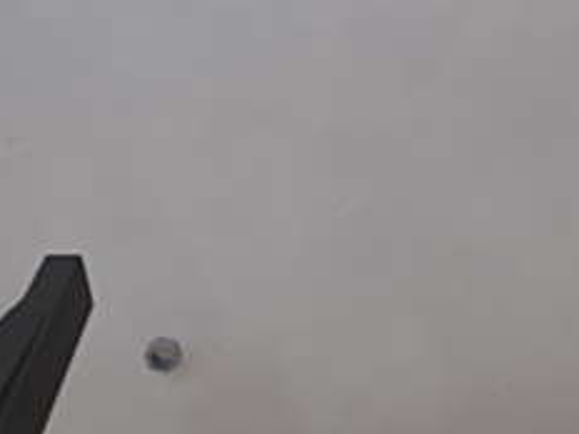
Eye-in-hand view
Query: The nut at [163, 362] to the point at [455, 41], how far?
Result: I get 12.9cm.
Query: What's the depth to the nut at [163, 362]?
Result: I'd say 24.8cm.
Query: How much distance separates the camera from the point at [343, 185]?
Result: Approximately 21.8cm.
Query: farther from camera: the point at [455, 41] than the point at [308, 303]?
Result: no
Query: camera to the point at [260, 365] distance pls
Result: Its depth is about 25.1cm.
